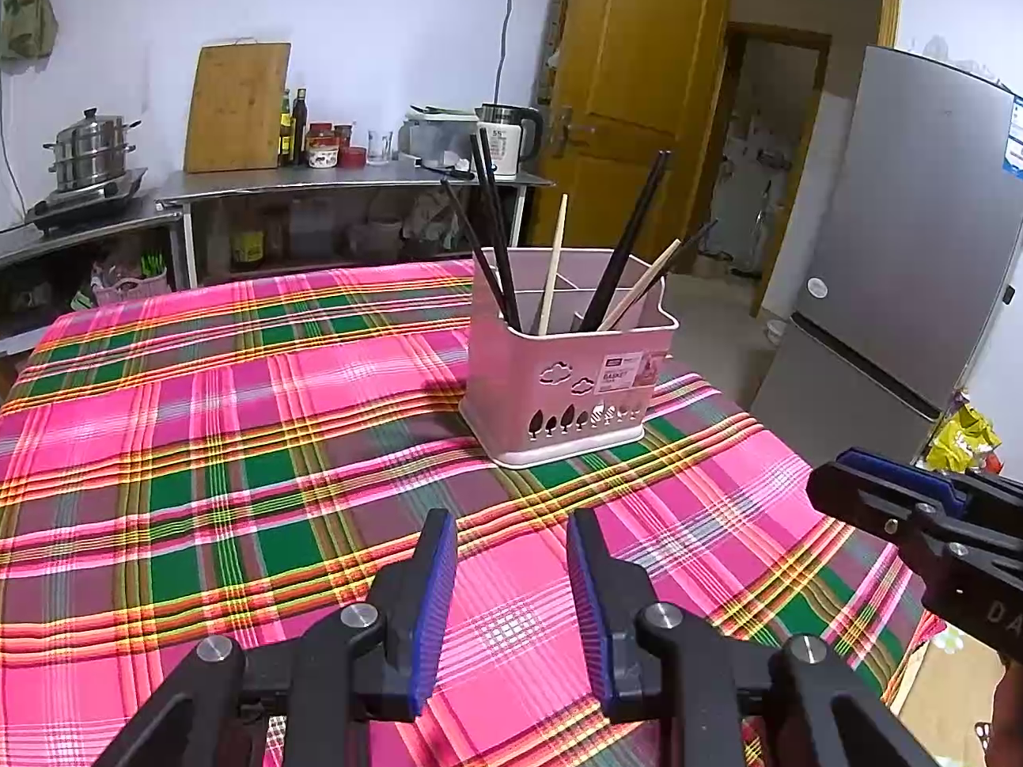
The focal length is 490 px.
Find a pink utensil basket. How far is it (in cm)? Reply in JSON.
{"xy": [558, 395], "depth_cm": 35.2}
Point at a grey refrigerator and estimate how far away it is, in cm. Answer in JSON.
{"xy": [888, 334], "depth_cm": 88.8}
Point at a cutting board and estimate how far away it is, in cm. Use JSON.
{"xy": [233, 123], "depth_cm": 118.2}
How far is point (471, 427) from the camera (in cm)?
40.1
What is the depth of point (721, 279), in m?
3.59
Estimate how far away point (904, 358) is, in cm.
86.0
